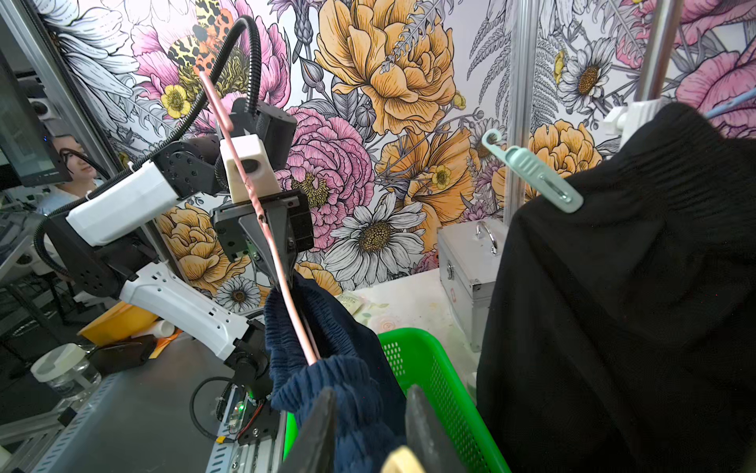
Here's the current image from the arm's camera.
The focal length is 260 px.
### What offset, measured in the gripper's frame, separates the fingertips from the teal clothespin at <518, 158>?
3.7 inches to the right, 2.3 inches up and 4.5 inches forward to get there.

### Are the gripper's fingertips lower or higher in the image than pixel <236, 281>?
The gripper's fingertips are lower in the image.

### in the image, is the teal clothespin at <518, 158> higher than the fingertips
Yes.

